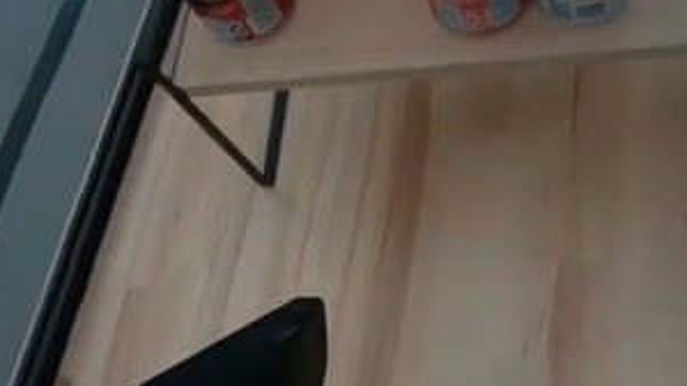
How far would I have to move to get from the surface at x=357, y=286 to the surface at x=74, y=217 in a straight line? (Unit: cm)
My estimate is 26.2 centimeters.

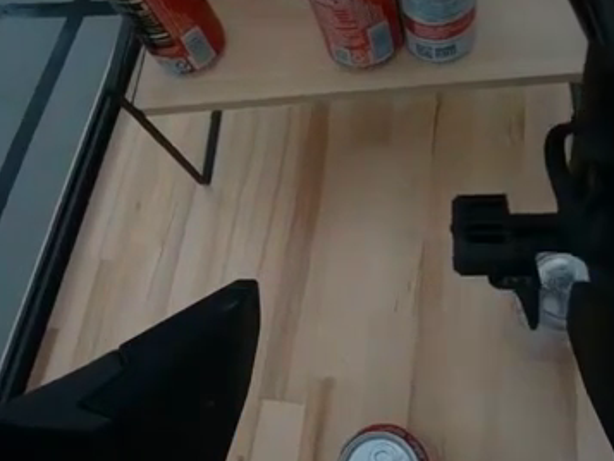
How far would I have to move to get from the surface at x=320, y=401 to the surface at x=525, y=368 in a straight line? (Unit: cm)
My estimate is 18.2 centimeters.

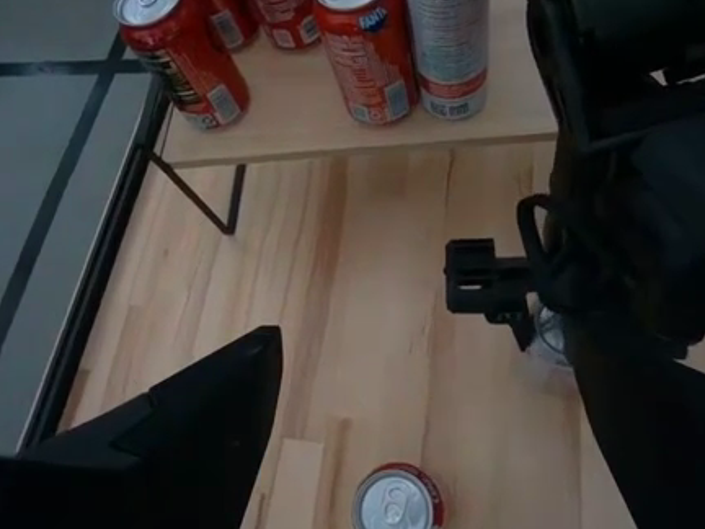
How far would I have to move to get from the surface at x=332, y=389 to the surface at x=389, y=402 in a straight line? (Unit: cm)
My estimate is 5.8 centimeters.

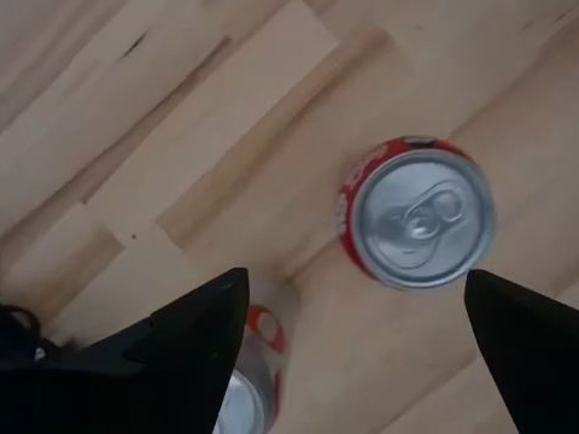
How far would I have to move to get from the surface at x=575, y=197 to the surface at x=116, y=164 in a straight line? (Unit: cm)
My estimate is 31.7 centimeters.

